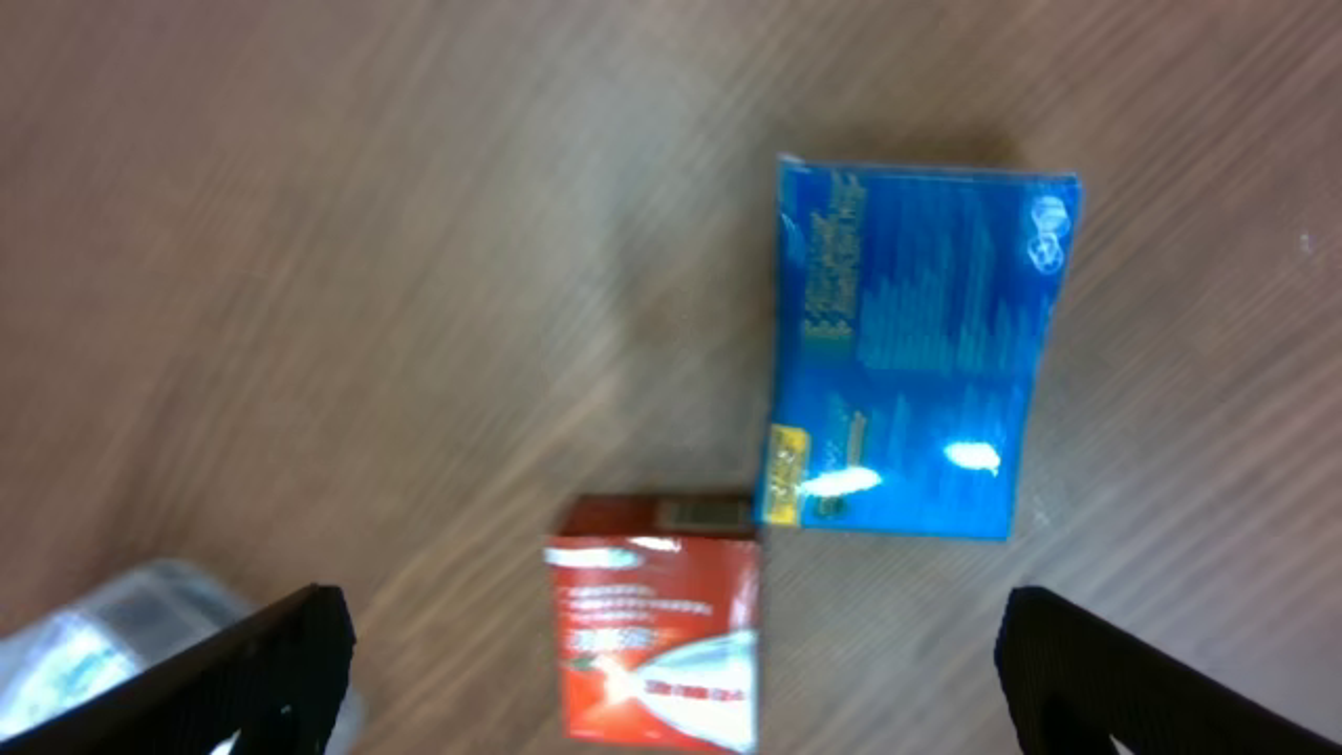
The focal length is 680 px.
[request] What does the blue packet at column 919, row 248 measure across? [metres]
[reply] 0.075 m.
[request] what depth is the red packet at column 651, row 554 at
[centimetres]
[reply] 22.8 cm.
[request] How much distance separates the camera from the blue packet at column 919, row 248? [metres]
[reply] 0.193 m.
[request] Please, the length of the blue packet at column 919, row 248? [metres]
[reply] 0.110 m.
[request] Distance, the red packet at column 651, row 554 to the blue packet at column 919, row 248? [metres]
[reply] 0.128 m.
